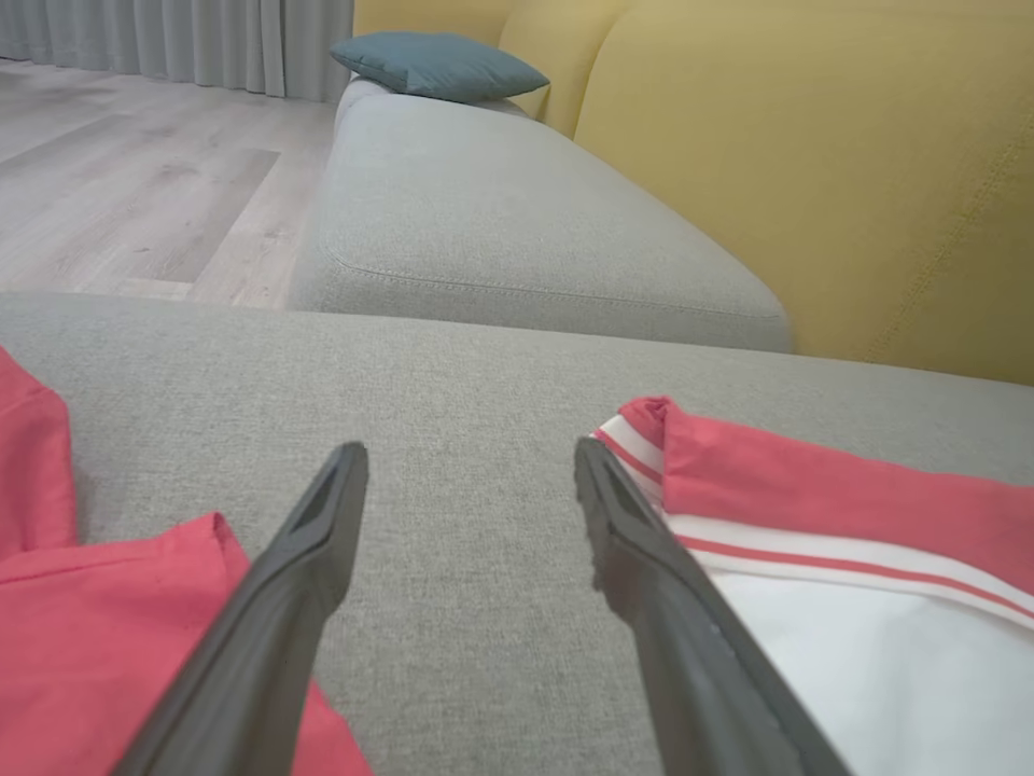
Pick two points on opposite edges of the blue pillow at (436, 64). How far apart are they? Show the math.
Real span: about 64.3 cm
Edges: (332, 48), (549, 83)
Span in pixels = sqrt((549 - 332)^2 + (83 - 48)^2) = 220 px
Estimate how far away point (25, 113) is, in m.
1.92
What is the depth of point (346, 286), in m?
0.48
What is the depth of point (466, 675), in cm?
14.8
